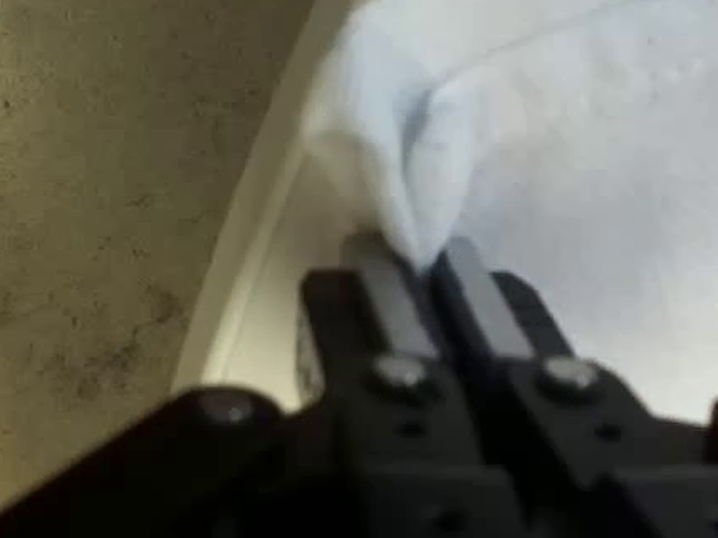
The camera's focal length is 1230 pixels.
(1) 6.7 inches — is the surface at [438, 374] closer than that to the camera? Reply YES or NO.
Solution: YES.
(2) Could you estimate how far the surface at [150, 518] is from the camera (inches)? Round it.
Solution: 4
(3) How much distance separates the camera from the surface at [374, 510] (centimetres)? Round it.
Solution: 10
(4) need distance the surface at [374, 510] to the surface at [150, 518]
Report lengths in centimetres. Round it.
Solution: 2
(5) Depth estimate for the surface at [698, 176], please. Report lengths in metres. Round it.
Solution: 0.18
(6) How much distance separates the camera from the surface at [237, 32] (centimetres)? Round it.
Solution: 92
